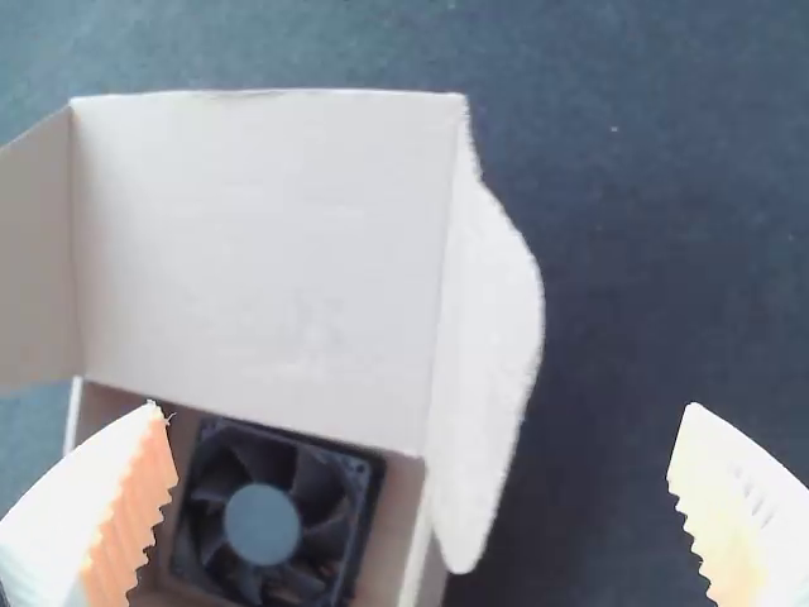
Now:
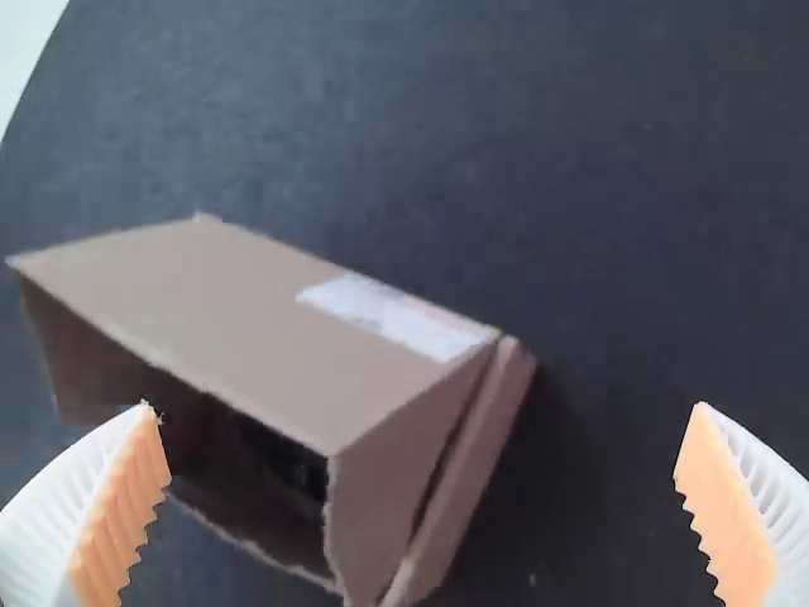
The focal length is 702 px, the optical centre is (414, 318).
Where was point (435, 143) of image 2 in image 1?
hidden
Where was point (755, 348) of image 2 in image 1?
[734, 387]
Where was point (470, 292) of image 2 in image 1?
hidden
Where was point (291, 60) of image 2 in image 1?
hidden
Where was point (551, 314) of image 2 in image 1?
hidden
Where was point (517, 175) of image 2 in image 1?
hidden
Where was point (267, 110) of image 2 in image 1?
hidden
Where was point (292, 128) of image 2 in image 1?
hidden
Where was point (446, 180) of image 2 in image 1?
hidden
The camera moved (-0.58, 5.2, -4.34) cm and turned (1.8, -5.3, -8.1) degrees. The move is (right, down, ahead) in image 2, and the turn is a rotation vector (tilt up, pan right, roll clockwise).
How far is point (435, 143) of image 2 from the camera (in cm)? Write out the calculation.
Match in image 1: hidden, so can't triangulate
Estimated depth: about 41.2 cm
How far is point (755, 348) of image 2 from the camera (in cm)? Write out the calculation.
Match in image 1: (734, 387)
Lens distortion: too large to triangulate
Estimated depth: about 33.8 cm
